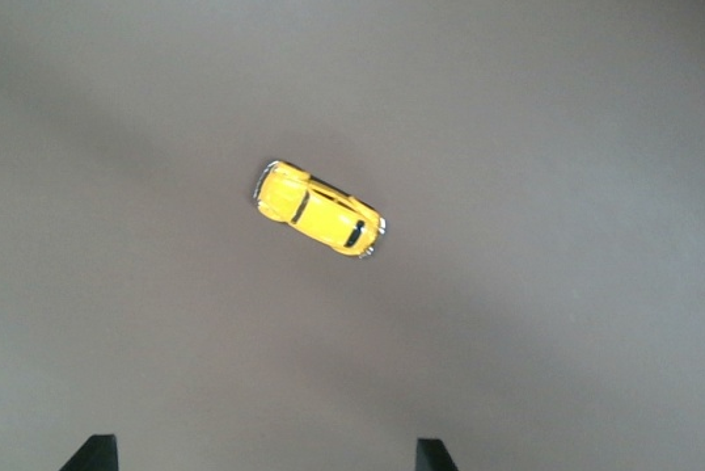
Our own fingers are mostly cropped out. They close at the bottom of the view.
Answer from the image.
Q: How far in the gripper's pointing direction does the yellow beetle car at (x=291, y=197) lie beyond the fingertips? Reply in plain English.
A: Looks like 25.5 cm.
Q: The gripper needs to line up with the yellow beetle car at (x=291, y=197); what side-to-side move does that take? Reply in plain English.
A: Looks like 0.3 cm right.
